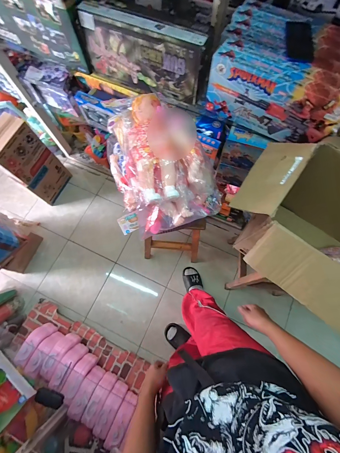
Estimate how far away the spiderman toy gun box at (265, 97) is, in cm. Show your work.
Opposite edges: (209, 73), (339, 118)
Actual size ≈ 44.1 cm
Size in the image = √((339 - 209)² + (118 - 73)²) = 138 px
Focal length ≈ 220 px
Distance from the camera = focal length × actual size / size in the image = 220 × 44.1 / 138 = 70.3 cm
